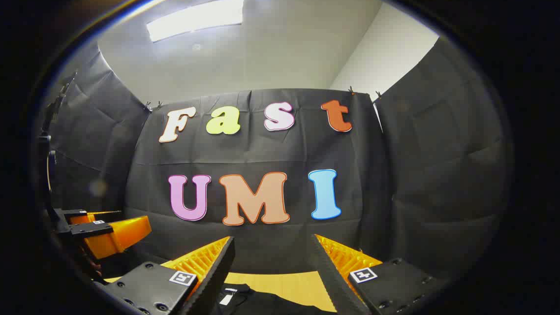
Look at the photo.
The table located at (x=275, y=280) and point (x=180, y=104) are 1552 millimetres apart.
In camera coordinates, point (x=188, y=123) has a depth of 1005 millimetres.
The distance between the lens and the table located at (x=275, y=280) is 589 millimetres.
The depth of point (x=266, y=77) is 2285 millimetres.
